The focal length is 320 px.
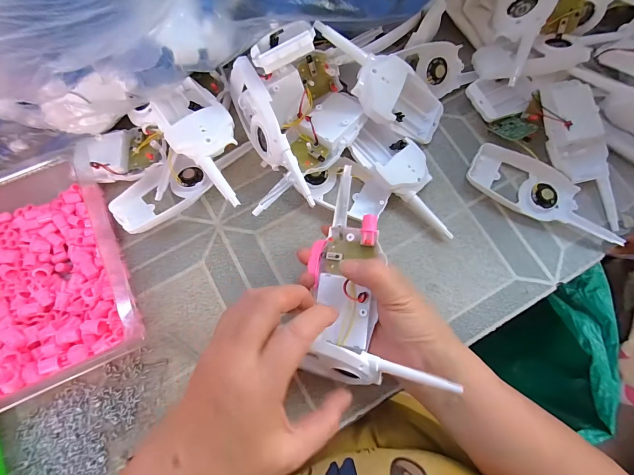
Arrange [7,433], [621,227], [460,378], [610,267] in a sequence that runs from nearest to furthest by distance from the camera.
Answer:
1. [460,378]
2. [7,433]
3. [621,227]
4. [610,267]

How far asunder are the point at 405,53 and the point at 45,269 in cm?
44.5

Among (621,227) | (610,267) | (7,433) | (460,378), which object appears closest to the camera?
(460,378)

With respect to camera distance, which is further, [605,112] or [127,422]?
[605,112]

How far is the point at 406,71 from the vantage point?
32.1 centimetres

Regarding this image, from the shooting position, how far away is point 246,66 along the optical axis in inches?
12.09

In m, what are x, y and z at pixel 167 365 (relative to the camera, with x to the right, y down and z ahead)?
(-0.148, 0.127, 0.313)

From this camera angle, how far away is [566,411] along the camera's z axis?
0.60 m

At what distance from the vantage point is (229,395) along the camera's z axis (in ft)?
0.64

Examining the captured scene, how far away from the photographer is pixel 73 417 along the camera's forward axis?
297 millimetres

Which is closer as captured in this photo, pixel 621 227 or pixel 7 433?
pixel 7 433

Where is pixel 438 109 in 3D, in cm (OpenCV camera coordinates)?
(13.5, -14.3, 35.3)

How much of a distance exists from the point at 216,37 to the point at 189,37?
0.02 meters

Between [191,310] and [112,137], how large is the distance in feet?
0.68

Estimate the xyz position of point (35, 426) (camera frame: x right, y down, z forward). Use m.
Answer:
(-0.265, 0.178, 0.297)

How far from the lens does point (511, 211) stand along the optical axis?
0.34m

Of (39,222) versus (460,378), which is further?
(39,222)

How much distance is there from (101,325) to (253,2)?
32.9cm

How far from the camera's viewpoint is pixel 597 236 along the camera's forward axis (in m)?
0.33

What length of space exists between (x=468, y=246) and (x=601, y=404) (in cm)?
49.9

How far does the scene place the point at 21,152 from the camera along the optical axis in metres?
0.33

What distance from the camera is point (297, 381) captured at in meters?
0.31

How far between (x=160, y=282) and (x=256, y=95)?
21.4 cm
